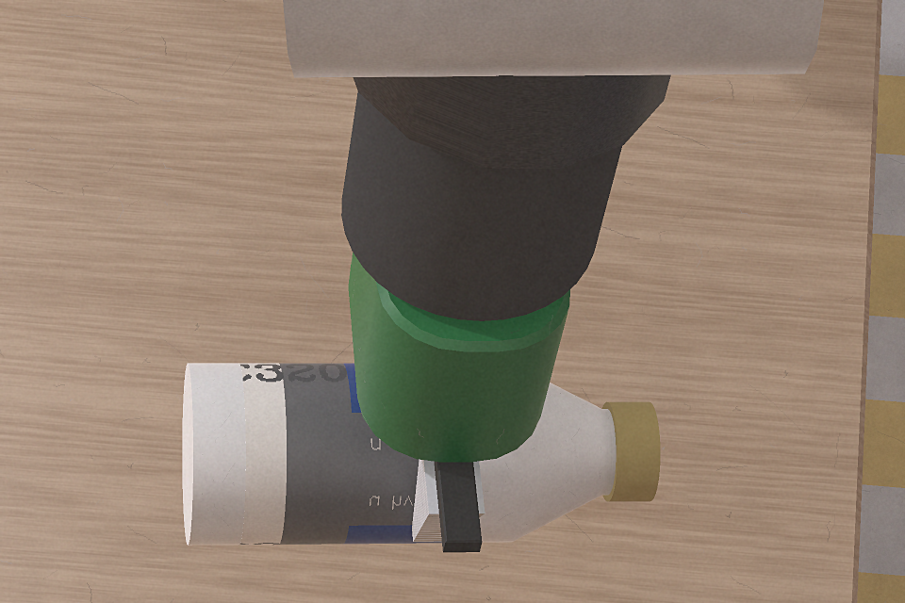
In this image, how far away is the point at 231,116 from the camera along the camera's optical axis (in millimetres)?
1047

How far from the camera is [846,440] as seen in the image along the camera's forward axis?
1.00 meters

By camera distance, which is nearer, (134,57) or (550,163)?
(550,163)

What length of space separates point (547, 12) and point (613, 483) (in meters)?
0.26

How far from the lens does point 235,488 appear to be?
2.761 ft

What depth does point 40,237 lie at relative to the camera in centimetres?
103.1

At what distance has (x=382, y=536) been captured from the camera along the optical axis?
861 millimetres

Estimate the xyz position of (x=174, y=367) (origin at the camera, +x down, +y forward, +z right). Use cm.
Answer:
(2.3, 101.4, -9.6)

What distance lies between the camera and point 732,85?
41.32 inches

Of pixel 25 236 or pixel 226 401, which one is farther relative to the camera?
pixel 25 236

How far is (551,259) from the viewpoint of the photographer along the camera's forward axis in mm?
751

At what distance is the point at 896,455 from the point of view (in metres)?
1.79

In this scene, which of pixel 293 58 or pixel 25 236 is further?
pixel 25 236

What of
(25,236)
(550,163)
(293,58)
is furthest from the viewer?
(25,236)

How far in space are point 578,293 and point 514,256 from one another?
11.04 inches

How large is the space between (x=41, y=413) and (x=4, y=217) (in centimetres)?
7.5

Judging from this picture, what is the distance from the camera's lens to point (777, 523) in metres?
0.99

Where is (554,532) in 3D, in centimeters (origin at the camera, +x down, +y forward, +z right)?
(7.8, 99.2, 3.4)

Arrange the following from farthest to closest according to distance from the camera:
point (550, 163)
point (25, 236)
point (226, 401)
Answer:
point (25, 236)
point (226, 401)
point (550, 163)

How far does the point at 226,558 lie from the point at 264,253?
0.11m

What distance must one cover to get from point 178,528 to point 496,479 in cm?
17.8

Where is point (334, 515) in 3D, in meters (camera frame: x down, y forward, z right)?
(0.062, 0.851, -0.034)

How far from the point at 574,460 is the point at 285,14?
0.843 ft
